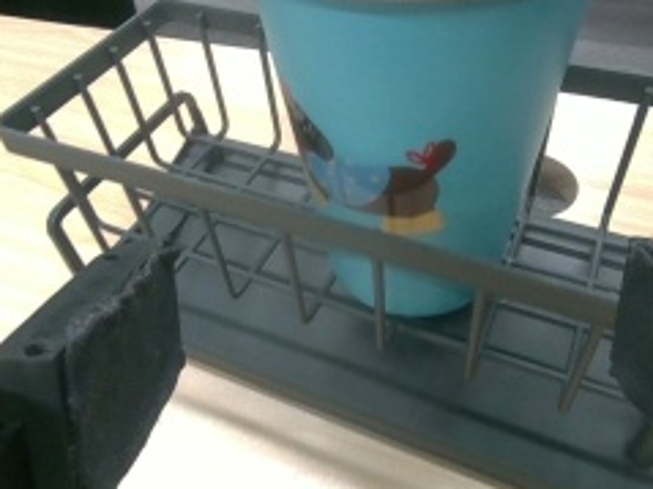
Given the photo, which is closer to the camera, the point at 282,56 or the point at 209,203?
the point at 282,56

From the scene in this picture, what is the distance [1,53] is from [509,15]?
0.428 metres

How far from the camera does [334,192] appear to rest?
0.155 meters

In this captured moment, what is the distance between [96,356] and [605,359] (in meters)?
0.173

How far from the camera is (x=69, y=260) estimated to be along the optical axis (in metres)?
0.226

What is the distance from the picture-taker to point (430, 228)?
152 mm

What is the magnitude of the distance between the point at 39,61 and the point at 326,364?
0.328m

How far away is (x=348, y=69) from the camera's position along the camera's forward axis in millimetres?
119

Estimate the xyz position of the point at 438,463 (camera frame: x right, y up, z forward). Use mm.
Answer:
(39, -75, 205)

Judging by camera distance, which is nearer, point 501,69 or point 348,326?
point 501,69

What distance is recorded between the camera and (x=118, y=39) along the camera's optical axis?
0.218 m

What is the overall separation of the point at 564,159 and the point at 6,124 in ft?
0.834

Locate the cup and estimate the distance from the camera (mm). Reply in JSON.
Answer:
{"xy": [427, 94], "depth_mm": 119}

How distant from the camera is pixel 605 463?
0.183m

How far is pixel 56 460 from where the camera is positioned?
0.069 metres

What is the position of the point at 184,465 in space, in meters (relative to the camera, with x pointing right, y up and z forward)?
(-0.050, -0.079, 0.213)

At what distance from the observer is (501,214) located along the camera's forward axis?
6.22 inches

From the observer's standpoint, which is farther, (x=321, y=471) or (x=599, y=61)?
(x=599, y=61)
